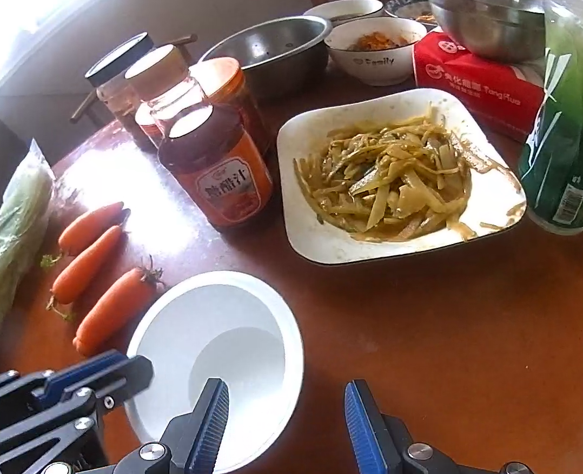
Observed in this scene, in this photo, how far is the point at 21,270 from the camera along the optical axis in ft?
1.161

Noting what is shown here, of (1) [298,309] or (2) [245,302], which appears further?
(1) [298,309]

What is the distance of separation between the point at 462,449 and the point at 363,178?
0.637 feet

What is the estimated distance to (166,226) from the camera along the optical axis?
1.016 feet

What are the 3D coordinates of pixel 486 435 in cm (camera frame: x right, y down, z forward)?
(11.0, 10.4, 13.8)

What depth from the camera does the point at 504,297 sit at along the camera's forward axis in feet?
0.588

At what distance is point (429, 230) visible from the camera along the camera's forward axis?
206 mm

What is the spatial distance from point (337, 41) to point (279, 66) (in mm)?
82

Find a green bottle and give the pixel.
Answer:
(582, 92)

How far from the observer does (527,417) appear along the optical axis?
0.134 metres

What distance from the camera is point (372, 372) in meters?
0.180

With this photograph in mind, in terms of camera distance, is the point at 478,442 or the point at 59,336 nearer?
the point at 478,442

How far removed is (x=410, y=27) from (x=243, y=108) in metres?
0.234

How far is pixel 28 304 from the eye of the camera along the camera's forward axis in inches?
13.07

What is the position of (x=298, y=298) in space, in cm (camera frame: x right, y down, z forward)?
(0.5, 4.1, 22.2)

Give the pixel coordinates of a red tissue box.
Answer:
(479, 76)

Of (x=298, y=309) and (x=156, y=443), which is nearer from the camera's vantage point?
(x=156, y=443)

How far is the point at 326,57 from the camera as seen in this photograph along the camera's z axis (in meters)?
0.354

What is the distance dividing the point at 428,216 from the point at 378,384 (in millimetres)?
113
